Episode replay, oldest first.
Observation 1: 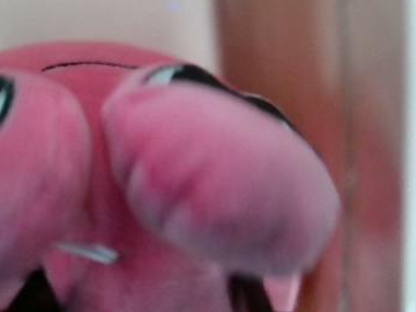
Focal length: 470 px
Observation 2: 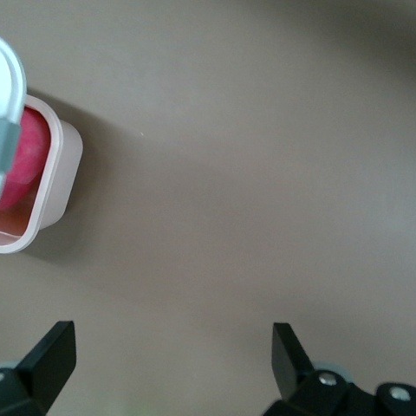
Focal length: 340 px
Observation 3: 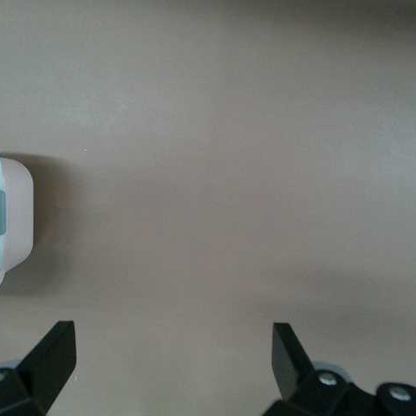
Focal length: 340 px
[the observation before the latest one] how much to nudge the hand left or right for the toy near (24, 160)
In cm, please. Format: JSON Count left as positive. {"left_cm": 22.3}
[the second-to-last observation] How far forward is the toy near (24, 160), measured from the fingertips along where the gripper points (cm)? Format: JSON {"result_cm": 29.9}
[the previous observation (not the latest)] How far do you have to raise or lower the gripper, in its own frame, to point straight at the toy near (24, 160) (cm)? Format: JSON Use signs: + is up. {"up_cm": 9.1}
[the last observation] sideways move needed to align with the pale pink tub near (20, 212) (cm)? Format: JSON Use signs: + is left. {"left_cm": 26.3}
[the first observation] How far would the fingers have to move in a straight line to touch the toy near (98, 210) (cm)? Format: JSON {"result_cm": 4.1}
